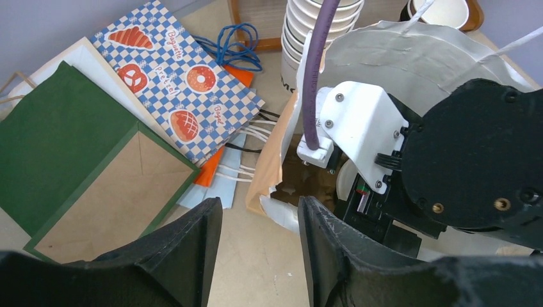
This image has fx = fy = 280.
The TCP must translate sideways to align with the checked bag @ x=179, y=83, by fourteen centimetres left.
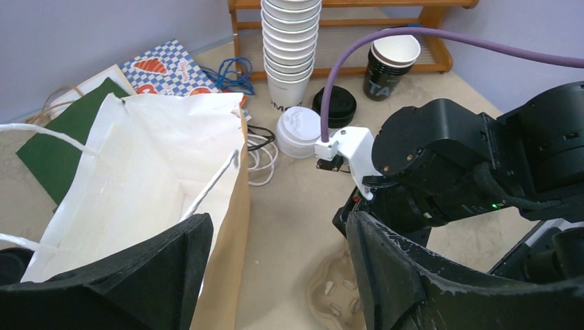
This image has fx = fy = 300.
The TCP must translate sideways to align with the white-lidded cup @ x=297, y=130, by one centimetre right.
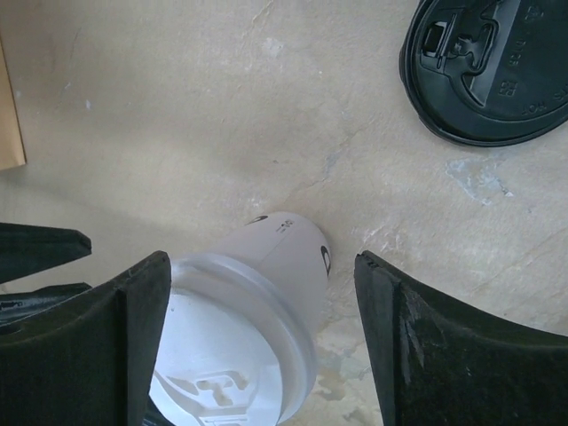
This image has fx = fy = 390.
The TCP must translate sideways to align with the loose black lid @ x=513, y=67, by eleven centimetres right.
